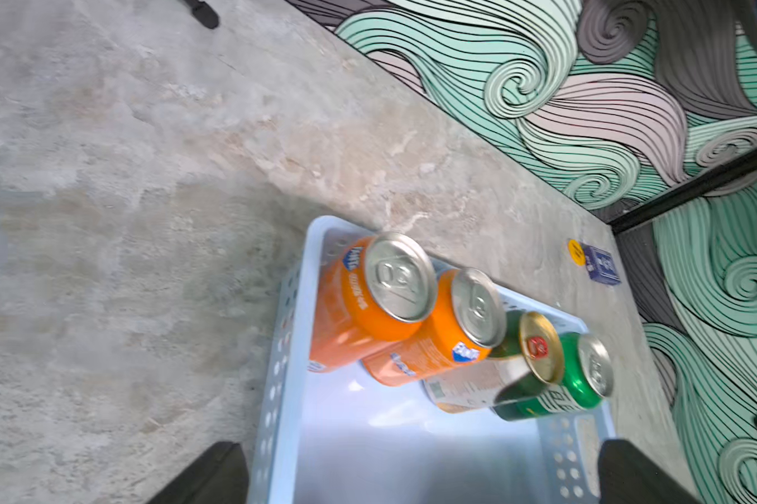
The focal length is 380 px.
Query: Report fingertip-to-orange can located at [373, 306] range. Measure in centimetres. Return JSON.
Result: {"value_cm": 11.9}
